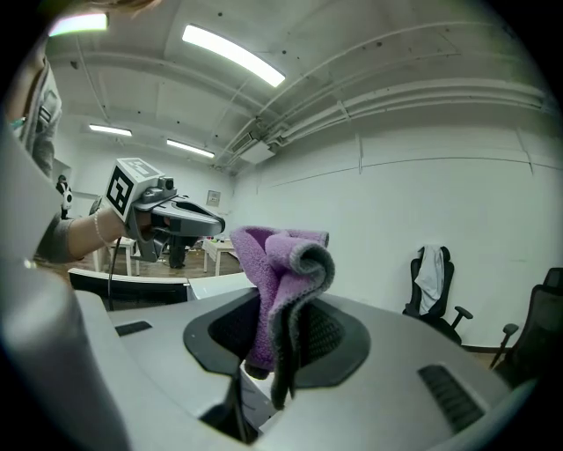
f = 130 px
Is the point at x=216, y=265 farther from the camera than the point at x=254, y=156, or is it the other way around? The point at x=254, y=156.
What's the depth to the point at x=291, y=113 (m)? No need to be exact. About 2.0 m.
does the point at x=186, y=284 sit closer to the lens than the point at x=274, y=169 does Yes.
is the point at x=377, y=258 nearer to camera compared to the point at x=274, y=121 Yes.
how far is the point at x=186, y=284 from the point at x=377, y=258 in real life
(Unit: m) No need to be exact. About 1.8 m.
